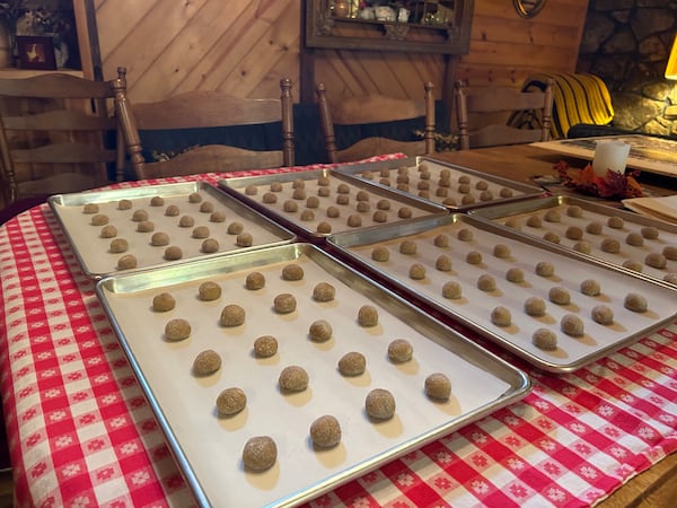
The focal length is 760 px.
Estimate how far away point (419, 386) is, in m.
1.04
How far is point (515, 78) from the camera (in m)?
4.17
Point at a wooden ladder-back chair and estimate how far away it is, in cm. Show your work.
Location: (201, 119)
Endpoints: (124, 134), (291, 128)
Size in pixels = √((291 − 124)² + (134 − 128)²) = 167 px
Actual size ≈ 41.2 cm
Depth = focal length × actual size / size in pixels = 760 × 41.2 / 167 = 187.5 cm
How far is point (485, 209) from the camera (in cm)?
153.6
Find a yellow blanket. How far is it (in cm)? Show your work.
Location: (574, 101)
Endpoints: (524, 84), (613, 113)
Size in pixels = √((613 − 524)² + (113 − 84)²) = 94 px
Actual size ≈ 50.1 cm
Depth = focal length × actual size / size in pixels = 760 × 50.1 / 94 = 405.1 cm
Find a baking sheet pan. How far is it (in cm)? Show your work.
Location: (161, 222)
Endpoints: (62, 227), (290, 231)
Size in pixels = √((290 − 62)² + (231 − 227)²) = 228 px
Actual size ≈ 43.4 cm
Depth = focal length × actual size / size in pixels = 760 × 43.4 / 228 = 144.7 cm
